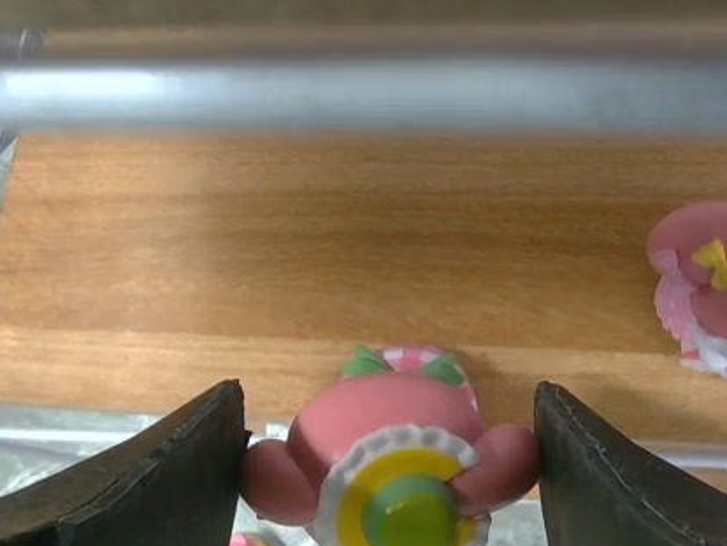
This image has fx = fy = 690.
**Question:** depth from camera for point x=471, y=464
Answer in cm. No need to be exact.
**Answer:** about 12 centimeters

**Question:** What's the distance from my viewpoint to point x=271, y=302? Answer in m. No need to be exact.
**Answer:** about 0.19 meters

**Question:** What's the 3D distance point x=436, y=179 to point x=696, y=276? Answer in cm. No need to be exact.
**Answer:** about 9 centimeters

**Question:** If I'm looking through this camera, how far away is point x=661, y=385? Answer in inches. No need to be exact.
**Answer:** about 7 inches

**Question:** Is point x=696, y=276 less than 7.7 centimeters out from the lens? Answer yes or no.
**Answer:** no

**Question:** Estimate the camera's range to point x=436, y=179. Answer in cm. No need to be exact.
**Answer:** about 20 centimeters

